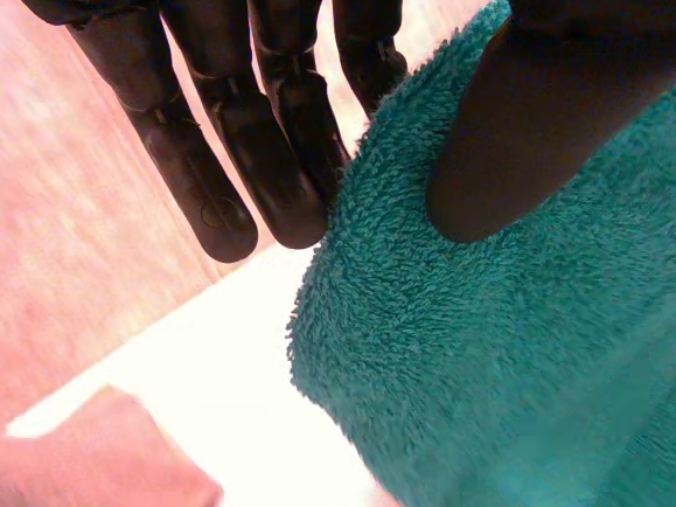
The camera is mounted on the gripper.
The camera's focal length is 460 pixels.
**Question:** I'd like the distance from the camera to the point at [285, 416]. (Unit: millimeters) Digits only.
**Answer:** 318

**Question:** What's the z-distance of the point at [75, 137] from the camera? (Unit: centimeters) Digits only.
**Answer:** 55.3

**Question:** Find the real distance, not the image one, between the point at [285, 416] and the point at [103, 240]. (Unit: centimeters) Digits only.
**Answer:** 38.9

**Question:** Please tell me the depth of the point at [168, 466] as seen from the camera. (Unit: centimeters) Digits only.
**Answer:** 32.3

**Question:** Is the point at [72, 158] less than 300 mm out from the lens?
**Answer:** no

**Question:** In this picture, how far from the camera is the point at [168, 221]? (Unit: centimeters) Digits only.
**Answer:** 62.1

